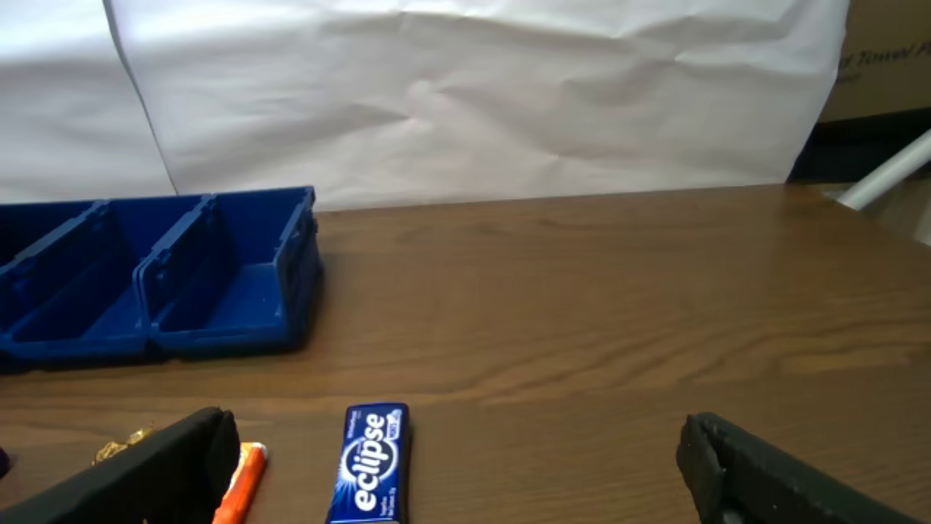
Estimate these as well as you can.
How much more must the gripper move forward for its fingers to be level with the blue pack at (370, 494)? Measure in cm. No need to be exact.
9

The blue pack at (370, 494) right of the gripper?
no

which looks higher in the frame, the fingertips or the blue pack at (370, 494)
the fingertips

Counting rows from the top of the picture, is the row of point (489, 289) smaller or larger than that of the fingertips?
smaller

